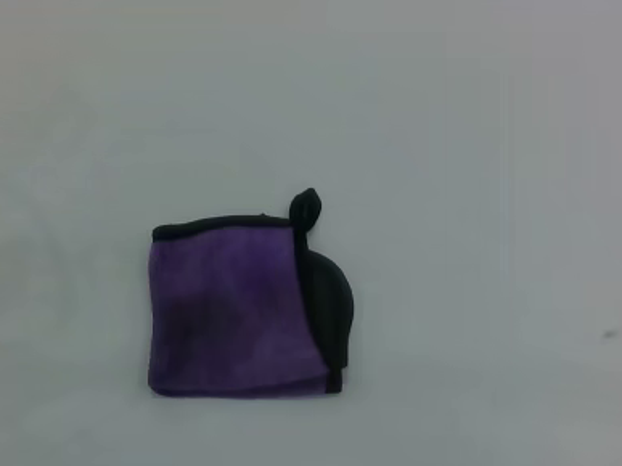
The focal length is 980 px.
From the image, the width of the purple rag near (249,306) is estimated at 120 millimetres.
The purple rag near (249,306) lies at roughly 579 millimetres from the camera.
